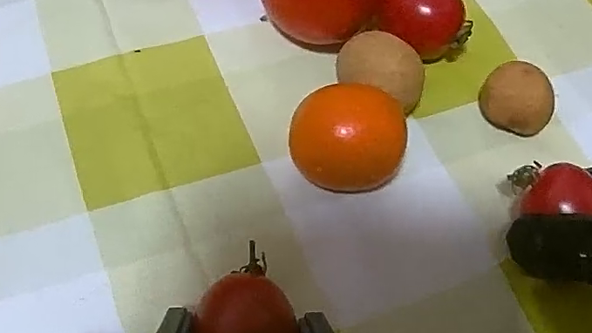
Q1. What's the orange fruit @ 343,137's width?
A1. 34 mm

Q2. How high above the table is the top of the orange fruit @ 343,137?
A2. 26 mm

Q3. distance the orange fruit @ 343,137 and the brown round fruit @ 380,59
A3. 35 mm

